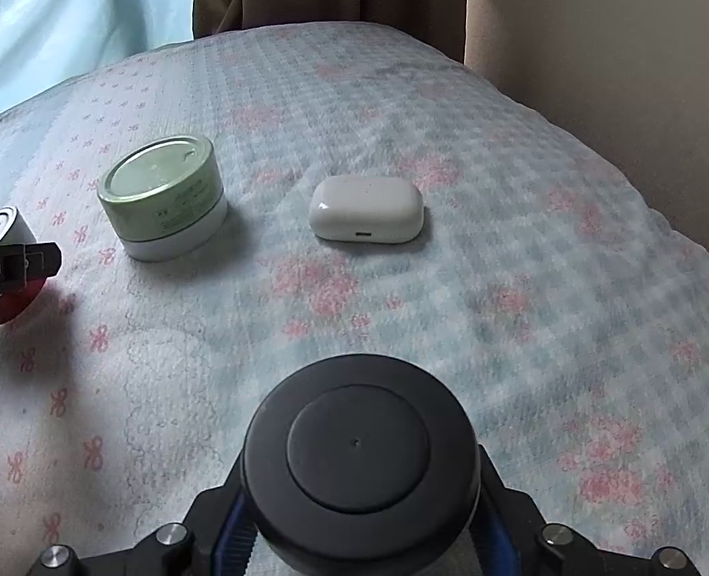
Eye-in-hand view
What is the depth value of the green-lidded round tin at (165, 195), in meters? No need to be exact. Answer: Somewhere near 0.18 meters.
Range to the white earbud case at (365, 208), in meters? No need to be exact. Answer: 0.20 meters or so.
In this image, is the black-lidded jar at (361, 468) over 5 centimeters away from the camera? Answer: yes
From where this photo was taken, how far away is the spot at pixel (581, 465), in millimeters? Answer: About 125 millimeters.
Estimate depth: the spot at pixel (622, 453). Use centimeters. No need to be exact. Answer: I'd say 13 centimeters.
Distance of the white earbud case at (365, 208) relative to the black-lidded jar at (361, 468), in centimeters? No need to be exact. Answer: About 15 centimeters apart.
